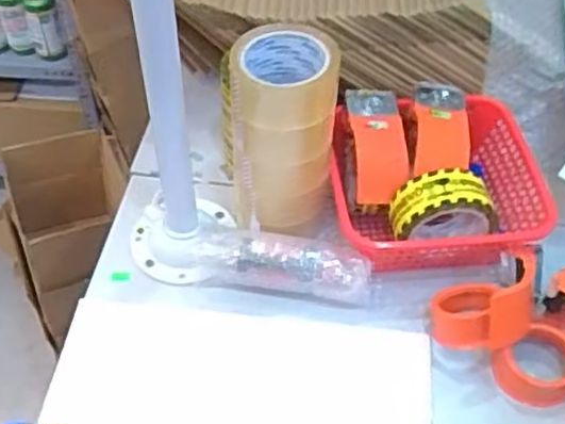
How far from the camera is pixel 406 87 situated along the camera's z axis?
898 mm

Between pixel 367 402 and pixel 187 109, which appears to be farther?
pixel 187 109

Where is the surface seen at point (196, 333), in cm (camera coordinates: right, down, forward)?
(-9.4, 13.3, 78.1)

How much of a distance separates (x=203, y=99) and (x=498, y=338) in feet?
1.641

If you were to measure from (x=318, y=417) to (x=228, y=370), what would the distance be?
108 mm

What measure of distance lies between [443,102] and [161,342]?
0.423 metres

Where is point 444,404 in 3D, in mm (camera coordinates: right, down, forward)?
(159, 191, 725)

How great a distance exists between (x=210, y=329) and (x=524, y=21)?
52.2 centimetres

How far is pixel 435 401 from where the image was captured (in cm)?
72.7

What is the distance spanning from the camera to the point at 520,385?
2.374ft

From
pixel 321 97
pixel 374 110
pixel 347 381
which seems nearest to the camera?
pixel 321 97

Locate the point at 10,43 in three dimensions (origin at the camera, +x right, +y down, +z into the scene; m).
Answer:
(-0.582, -0.360, 1.532)

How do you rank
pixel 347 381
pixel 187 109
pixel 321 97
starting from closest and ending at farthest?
pixel 321 97
pixel 347 381
pixel 187 109

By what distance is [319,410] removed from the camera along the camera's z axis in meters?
0.754

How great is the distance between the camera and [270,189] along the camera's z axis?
0.763 meters

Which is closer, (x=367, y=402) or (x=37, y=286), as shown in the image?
(x=367, y=402)

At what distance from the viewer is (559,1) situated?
0.956 metres

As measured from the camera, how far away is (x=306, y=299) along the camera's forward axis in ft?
2.537

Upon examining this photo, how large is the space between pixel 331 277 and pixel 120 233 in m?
0.265

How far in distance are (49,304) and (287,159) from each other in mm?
487

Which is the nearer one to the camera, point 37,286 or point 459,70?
point 459,70

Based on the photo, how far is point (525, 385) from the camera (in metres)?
0.723

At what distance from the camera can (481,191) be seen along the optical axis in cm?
76.7
